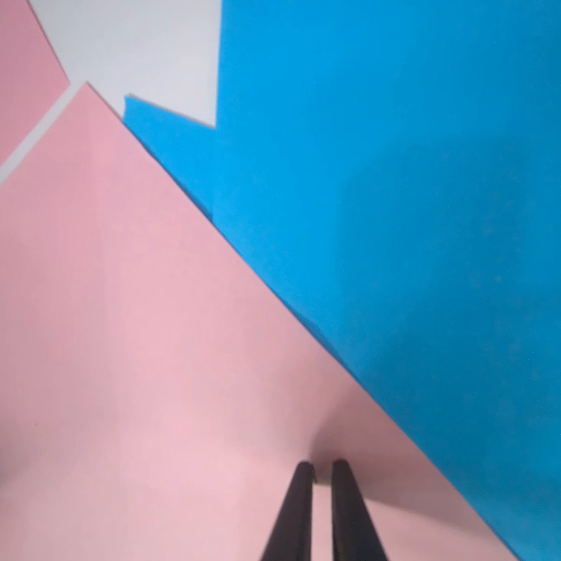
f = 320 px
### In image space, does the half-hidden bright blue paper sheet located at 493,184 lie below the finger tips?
No.

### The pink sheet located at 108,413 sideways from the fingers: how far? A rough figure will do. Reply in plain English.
84 mm to the left to line up with the pink sheet located at 108,413.

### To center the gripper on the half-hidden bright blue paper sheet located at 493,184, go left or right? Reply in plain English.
Looks like right.

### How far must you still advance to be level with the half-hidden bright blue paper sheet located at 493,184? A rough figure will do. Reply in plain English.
Estimated 23 mm.

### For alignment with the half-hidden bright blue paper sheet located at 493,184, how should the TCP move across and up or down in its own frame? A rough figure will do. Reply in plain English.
To center the half-hidden bright blue paper sheet located at 493,184 on the tool axis, the gripper moves 44 mm to the right and 74 mm up.

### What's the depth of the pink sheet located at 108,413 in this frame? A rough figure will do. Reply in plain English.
Estimated at 122 mm.

